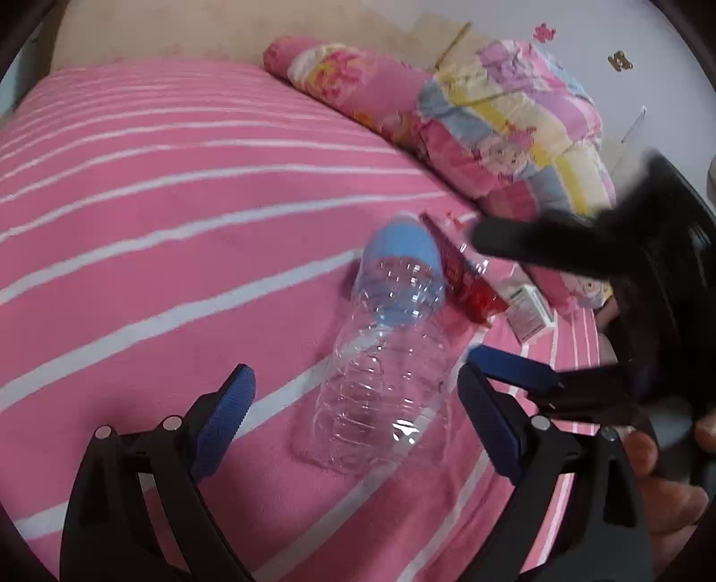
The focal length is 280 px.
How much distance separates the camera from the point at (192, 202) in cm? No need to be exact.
18 cm
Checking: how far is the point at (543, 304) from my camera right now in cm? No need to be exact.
29 cm
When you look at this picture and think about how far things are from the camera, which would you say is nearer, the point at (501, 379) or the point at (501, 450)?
the point at (501, 450)
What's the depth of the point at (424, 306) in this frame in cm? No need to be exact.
15 cm
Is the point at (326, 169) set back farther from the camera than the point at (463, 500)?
yes
